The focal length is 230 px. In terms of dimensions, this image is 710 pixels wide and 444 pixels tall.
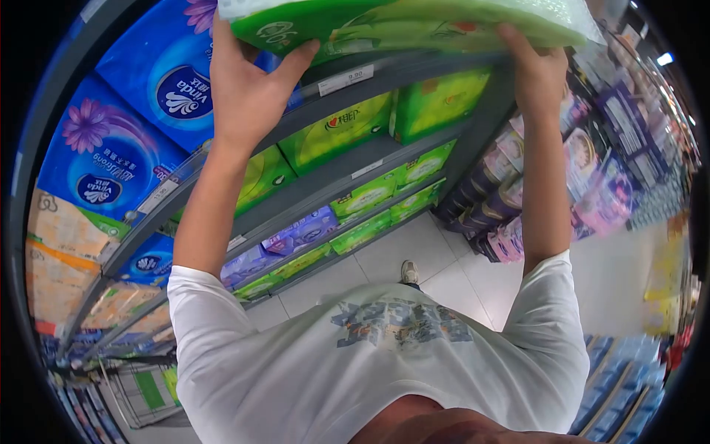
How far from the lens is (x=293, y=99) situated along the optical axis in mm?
305

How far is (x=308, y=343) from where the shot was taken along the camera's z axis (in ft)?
0.808

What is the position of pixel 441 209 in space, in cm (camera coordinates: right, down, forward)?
(54.6, -8.0, 136.4)

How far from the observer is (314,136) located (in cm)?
54.7

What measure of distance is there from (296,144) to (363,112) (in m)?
0.192

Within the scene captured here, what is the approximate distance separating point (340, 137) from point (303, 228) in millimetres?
338

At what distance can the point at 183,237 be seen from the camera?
201 mm

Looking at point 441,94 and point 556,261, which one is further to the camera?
point 441,94

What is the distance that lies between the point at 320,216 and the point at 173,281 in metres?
0.578

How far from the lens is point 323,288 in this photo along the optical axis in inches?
58.56

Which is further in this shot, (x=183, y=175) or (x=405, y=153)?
(x=405, y=153)

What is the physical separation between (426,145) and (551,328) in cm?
67.4

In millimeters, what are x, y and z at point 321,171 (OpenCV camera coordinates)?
(-107, -162, 711)

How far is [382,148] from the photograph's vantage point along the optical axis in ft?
2.371

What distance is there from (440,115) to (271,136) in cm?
51.6

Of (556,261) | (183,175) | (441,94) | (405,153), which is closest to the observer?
(556,261)

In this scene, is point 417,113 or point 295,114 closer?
point 295,114

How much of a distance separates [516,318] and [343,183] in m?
0.552

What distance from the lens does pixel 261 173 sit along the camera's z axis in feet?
1.787

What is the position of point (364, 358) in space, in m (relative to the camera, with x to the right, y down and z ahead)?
(0.009, 0.153, 0.224)

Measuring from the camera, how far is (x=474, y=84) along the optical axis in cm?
52.5

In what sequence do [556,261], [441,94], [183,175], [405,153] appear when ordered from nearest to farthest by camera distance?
[556,261] → [183,175] → [441,94] → [405,153]

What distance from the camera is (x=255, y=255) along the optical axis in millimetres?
727
